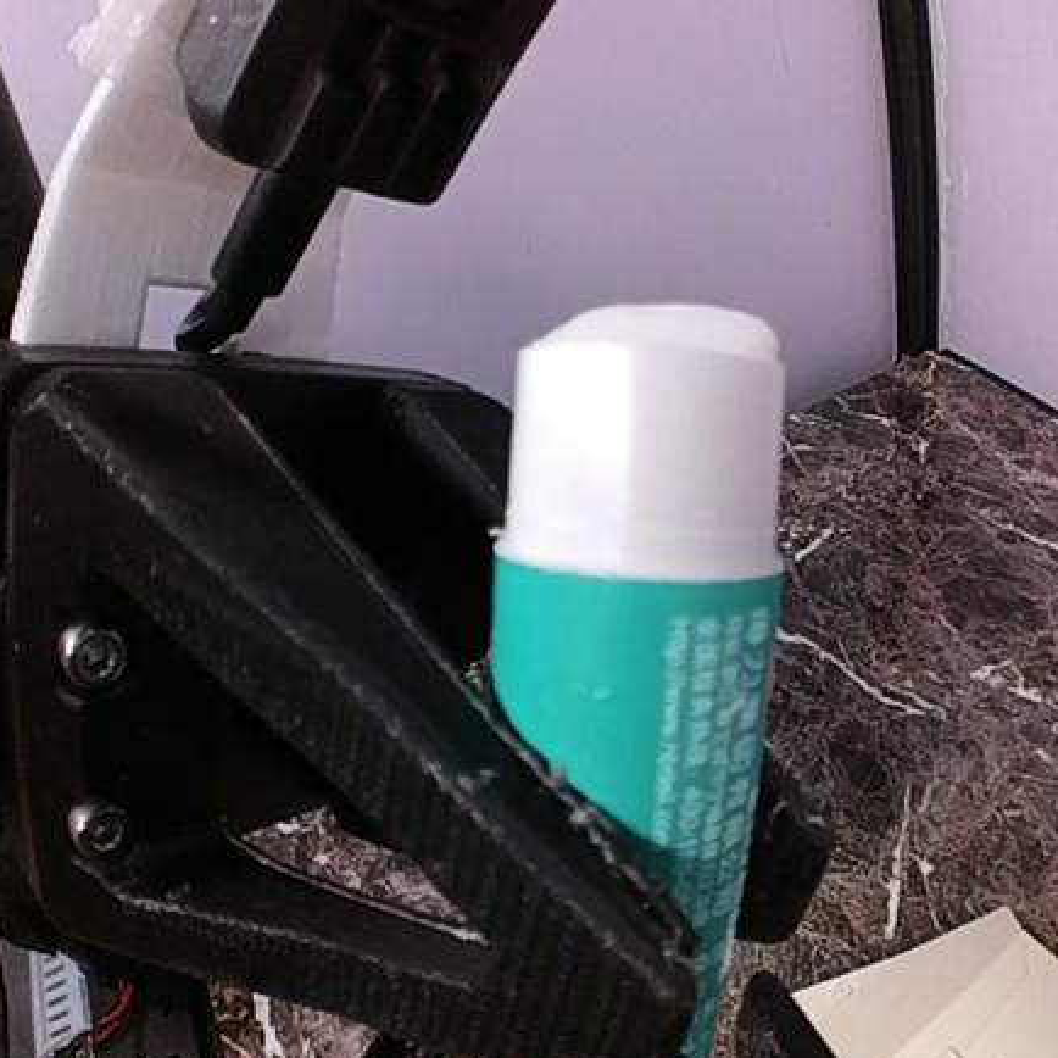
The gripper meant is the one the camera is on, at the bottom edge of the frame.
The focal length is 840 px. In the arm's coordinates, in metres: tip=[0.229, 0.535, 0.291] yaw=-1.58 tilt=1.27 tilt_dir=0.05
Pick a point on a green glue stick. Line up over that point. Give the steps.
Green glue stick: pixel (642, 571)
Going straight down, the gripper lands at: (597, 1011)
Offset right in the image ≈ 0.014 m
Offset up in the image ≈ 0.009 m
Image right, in the arm's axes = (cos(yaw), sin(yaw)) = (cos(-1.58), sin(-1.58)) = (-0.009, -1.000)
Image up, in the arm's axes = (-sin(yaw), cos(yaw)) = (1.000, -0.009)
Move = offset right × image right + offset up × image up = 0.014 × (-0.009, -1.000) + 0.009 × (1.000, -0.009) = (0.009, -0.014) m
Target = tip + move = (0.229, 0.535) + (0.009, -0.014) = (0.238, 0.521) m
Distance to move = √(0.009² + (-0.014)²) = 0.017 m
Lined up before the move (within 0.02 m)? 0.017 < 0.02, so yes
